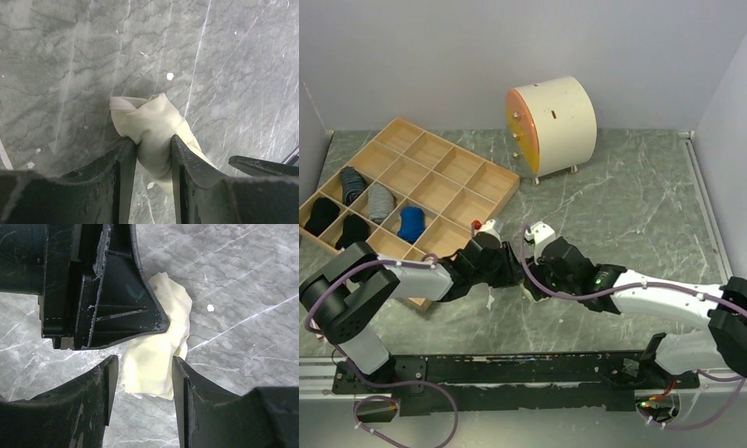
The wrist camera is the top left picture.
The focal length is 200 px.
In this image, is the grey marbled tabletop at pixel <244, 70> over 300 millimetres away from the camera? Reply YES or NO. NO
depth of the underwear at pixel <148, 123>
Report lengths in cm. roughly 12.4 centimetres
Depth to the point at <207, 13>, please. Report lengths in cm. roughly 17.3 centimetres
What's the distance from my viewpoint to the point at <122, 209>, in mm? roughly 94 millimetres
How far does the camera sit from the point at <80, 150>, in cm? roughly 13.1 centimetres
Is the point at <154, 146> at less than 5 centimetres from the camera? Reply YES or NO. NO
